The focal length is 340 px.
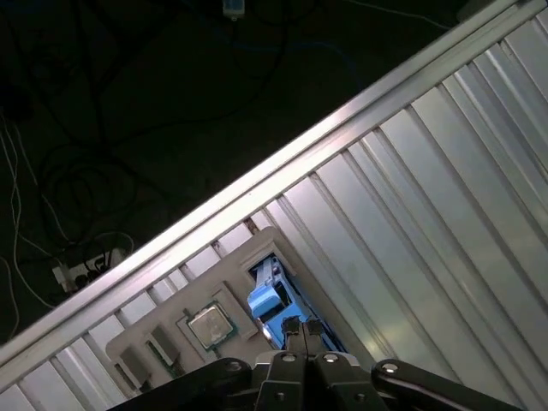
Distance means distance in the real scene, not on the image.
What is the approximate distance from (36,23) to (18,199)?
59.8 cm

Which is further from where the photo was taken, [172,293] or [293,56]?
[293,56]

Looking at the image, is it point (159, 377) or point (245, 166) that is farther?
point (245, 166)

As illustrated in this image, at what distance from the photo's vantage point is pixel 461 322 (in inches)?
13.63

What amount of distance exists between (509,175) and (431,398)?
327 mm

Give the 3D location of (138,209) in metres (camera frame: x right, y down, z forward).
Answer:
(-0.462, -0.001, 1.152)

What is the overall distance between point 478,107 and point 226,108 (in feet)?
3.03

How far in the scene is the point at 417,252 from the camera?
34.4 cm

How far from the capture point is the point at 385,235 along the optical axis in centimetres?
34.2

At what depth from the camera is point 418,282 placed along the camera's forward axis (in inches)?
13.51

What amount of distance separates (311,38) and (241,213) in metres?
1.03

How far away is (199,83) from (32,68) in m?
0.57

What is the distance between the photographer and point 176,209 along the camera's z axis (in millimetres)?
1155

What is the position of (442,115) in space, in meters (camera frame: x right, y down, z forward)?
(0.172, -0.096, 0.343)

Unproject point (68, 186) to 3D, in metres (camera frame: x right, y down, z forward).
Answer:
(-0.699, -0.080, 1.147)

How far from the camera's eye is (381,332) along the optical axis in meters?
0.34

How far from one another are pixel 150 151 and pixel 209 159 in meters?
0.20

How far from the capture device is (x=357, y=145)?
1.115 ft

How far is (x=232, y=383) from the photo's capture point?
104 millimetres

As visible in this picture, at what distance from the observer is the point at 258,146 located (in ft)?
3.82
